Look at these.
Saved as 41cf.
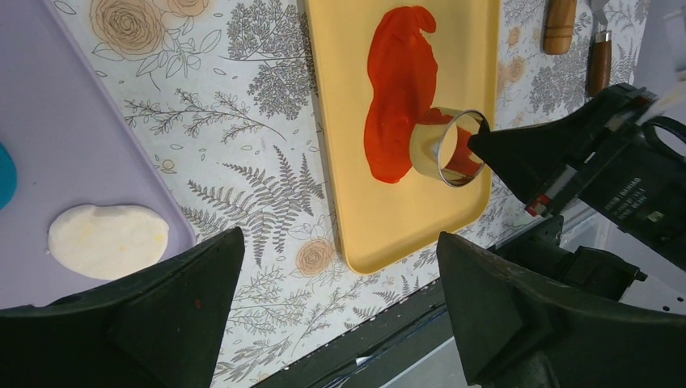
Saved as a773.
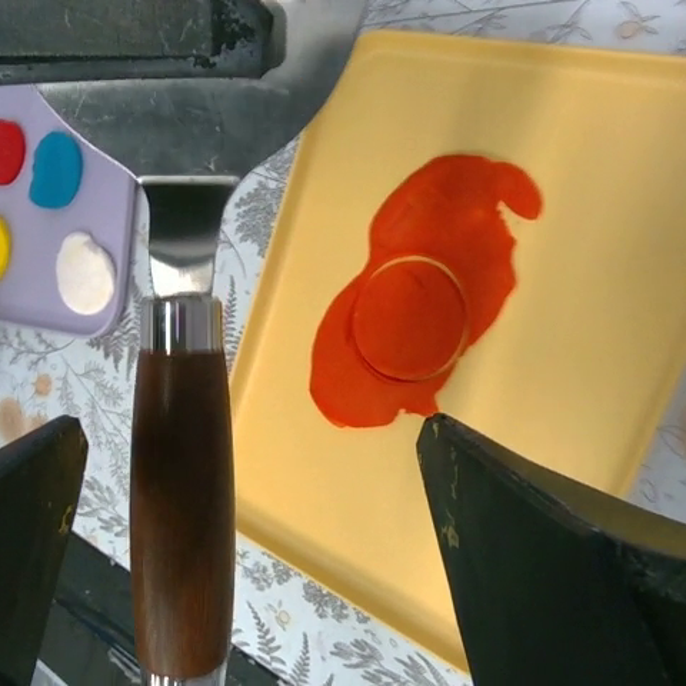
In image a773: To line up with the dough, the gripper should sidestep left.
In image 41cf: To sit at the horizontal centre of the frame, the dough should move right.
